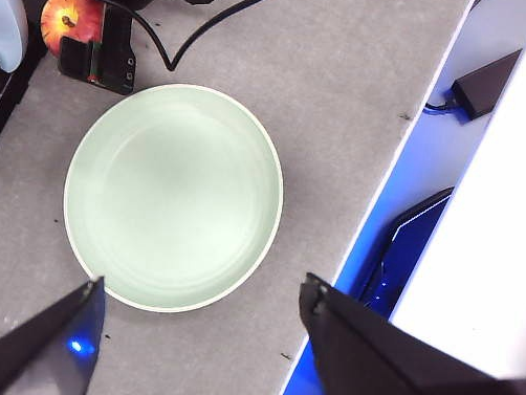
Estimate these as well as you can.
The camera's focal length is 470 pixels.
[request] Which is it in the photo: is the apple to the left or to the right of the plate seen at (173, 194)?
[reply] Left
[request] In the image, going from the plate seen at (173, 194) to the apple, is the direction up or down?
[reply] Up
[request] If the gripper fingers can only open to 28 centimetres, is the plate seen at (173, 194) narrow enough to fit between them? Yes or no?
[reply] Yes
